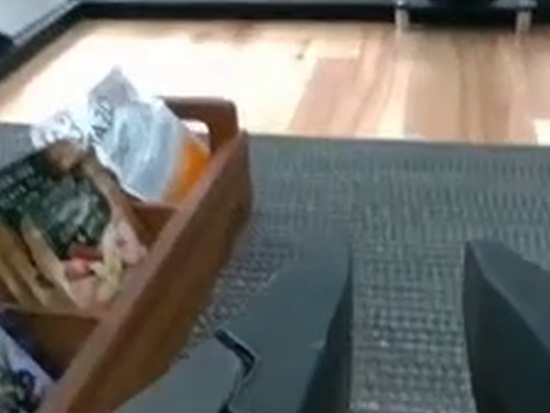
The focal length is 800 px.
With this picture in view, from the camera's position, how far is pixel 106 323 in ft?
0.958

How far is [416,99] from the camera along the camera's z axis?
0.557m

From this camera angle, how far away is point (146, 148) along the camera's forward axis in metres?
0.380

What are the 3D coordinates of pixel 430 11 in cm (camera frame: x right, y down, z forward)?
(13.7, -17.2, 68.0)

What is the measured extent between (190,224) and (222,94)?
25.9 centimetres

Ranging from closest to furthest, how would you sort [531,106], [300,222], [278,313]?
1. [278,313]
2. [300,222]
3. [531,106]

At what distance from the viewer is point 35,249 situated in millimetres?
313

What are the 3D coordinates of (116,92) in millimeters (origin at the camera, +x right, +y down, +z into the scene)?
(-73, -54, 379)

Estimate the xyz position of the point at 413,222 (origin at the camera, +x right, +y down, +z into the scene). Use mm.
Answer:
(74, 8, 419)

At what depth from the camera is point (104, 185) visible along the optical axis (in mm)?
347

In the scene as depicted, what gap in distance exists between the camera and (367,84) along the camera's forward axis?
1.923 feet

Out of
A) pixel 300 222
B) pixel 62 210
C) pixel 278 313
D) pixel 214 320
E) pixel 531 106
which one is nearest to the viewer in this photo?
pixel 278 313

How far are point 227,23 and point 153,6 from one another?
76mm

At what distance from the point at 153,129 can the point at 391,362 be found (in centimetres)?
15.8

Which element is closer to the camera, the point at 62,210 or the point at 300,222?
the point at 62,210

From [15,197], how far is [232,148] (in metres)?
0.116

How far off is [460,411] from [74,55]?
0.492m

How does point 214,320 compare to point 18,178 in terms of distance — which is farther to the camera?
point 214,320

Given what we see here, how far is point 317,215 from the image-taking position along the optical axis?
1.426 feet

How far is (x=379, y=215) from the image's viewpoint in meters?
0.429

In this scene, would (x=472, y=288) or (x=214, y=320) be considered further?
(x=214, y=320)

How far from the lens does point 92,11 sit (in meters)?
0.766

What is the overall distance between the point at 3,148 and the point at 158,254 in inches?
9.98
